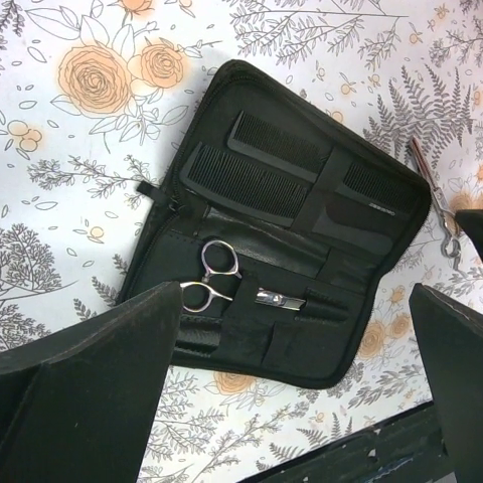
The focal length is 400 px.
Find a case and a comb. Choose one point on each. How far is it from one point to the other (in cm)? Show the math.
Case: at (318, 210), depth ≈ 31.5 cm
Comb: at (225, 180), depth ≈ 26.9 cm
Gap in the image plane ≈ 6.7 cm
Depth gap = 31.5 - 26.9 = 4.6 cm
Straight-line distance = √(gap in the image plane² + depth gap²) = √(6.7² + 4.6²) = 8.1 cm
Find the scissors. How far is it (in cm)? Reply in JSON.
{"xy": [266, 297], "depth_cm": 31.5}
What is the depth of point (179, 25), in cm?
25.0
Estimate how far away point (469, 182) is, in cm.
43.4
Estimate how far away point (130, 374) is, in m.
0.106
